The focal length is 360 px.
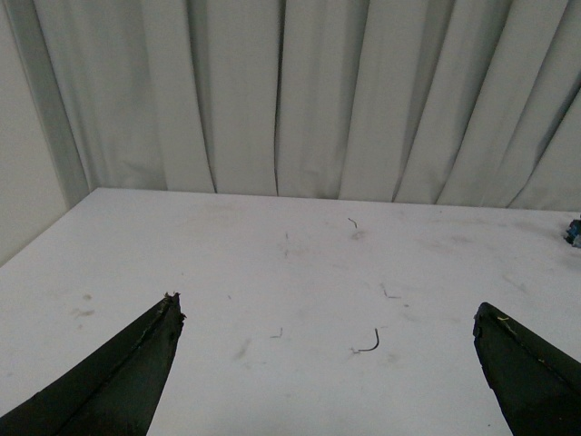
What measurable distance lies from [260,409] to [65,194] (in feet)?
1.716

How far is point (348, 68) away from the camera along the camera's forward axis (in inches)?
22.29

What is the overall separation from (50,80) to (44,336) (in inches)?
16.09

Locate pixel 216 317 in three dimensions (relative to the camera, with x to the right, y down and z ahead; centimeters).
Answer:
(-9.1, 11.4, 44.0)

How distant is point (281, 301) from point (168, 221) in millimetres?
276

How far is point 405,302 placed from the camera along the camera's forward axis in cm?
47.5

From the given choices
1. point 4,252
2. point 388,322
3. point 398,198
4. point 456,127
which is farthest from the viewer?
point 398,198

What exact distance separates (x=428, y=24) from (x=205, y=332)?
527mm

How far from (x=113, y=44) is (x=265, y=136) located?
0.906 feet

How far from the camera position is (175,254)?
54.6 cm

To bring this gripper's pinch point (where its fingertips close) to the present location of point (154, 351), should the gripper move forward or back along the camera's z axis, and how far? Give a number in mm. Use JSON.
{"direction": "back", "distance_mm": 17}

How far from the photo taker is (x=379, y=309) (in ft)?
1.519

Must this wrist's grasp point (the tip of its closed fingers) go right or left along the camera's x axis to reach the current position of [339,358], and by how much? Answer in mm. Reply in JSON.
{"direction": "right", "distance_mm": 45}

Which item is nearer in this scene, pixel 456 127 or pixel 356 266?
pixel 356 266

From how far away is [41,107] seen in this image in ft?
1.833

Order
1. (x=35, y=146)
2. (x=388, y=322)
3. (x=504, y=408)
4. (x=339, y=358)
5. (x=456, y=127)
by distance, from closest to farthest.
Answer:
(x=504, y=408)
(x=339, y=358)
(x=388, y=322)
(x=35, y=146)
(x=456, y=127)

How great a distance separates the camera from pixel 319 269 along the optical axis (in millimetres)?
530

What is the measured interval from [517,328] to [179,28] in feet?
1.926

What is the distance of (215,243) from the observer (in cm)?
57.4

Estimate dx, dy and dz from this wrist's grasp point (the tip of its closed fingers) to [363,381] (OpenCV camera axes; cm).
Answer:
(6.6, 14.2, 26.9)

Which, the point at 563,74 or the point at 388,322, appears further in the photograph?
the point at 563,74

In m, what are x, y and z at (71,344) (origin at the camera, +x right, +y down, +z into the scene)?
(-0.242, 0.134, 0.395)

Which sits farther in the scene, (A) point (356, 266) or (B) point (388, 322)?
(A) point (356, 266)

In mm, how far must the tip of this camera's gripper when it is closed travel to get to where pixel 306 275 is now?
419

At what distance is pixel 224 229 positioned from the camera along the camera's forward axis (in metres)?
0.611

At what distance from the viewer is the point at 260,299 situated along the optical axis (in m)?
0.471

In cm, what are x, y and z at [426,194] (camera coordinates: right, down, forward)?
(26.2, -5.5, 70.2)
